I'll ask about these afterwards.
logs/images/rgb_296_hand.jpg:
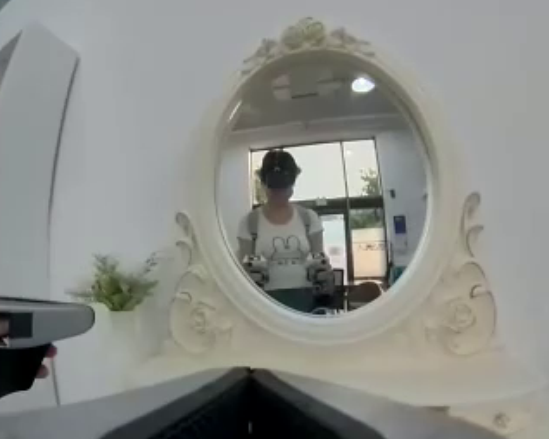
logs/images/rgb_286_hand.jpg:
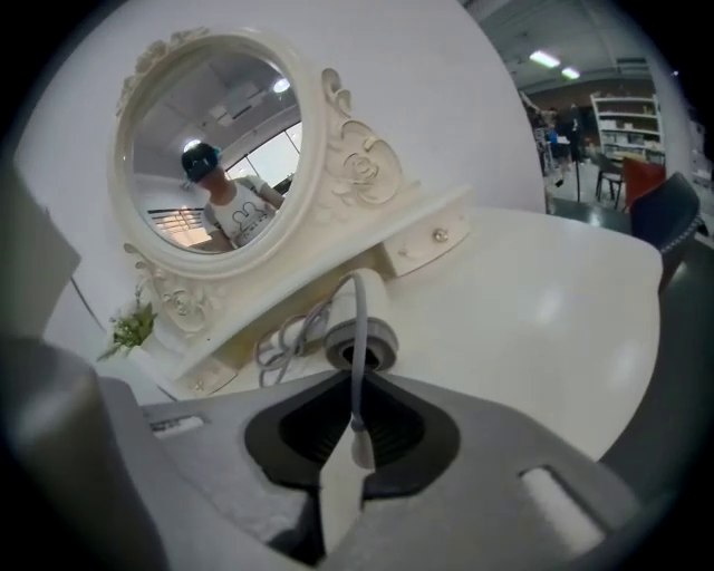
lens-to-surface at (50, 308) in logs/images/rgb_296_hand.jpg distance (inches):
6
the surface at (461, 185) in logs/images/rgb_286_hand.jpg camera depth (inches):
14
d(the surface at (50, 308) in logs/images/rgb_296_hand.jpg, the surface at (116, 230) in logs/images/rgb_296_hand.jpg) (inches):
21
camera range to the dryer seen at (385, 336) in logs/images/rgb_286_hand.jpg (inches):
5
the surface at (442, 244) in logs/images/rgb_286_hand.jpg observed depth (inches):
10
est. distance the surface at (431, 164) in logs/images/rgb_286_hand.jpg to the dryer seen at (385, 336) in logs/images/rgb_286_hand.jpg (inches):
15
